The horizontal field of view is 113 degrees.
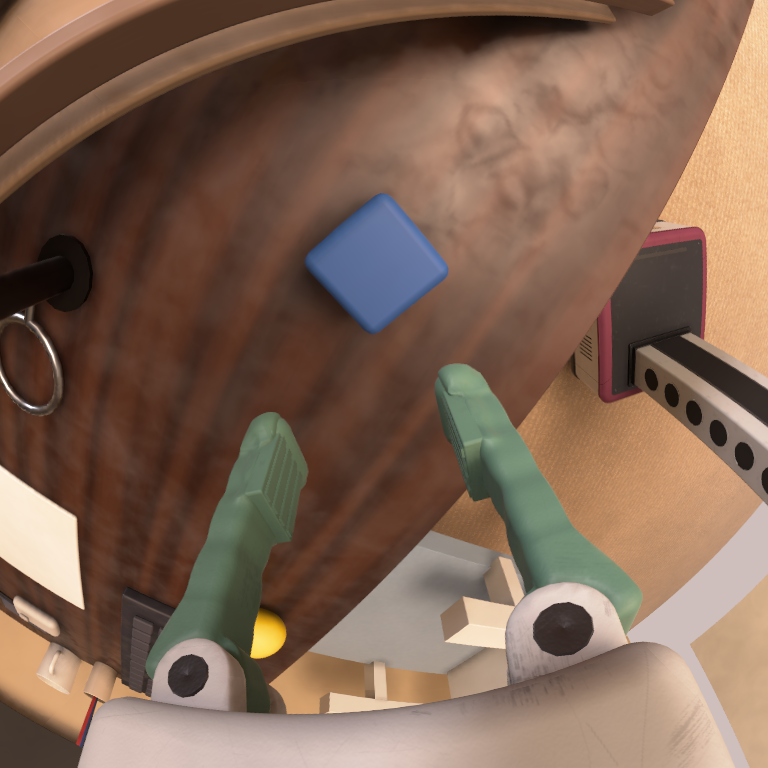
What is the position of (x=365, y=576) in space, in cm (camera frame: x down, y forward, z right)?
(19.6, 36.4, -1.9)

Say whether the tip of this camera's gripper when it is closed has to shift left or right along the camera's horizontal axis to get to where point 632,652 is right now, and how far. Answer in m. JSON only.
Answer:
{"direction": "right", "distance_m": 0.034}

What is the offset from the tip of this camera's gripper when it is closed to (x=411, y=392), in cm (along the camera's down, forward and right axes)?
(-0.9, 14.0, 2.5)

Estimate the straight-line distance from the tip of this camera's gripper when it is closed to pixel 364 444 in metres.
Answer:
0.160

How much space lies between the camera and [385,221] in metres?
0.173

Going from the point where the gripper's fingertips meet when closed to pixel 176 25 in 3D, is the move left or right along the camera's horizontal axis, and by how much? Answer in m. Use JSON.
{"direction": "left", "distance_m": 0.051}

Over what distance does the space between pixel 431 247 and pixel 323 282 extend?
0.183 feet

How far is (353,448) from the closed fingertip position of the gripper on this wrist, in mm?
163

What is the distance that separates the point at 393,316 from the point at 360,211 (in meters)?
0.055

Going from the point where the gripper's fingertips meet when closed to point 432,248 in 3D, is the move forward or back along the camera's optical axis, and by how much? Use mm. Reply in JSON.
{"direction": "forward", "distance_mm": 47}

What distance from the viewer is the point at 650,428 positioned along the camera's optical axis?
1.245 metres

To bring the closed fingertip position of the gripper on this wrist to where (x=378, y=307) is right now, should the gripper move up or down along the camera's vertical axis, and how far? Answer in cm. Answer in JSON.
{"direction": "up", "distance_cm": 5.3}

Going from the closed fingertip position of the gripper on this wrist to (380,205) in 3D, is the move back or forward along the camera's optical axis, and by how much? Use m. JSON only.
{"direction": "forward", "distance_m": 0.035}

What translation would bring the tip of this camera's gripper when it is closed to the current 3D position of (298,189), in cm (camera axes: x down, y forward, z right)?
(-13.3, 7.7, -4.6)

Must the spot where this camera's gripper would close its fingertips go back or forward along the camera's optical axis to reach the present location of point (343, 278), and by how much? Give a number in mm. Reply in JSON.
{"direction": "forward", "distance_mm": 49}

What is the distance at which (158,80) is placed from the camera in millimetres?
85

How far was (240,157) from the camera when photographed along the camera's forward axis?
199 millimetres

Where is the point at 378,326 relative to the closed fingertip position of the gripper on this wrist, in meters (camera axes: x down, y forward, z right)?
(-0.044, 0.061, 0.003)

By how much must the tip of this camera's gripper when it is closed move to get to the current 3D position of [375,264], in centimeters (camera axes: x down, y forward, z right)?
(-7.3, 4.7, 0.2)

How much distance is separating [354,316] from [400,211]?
2.25 inches
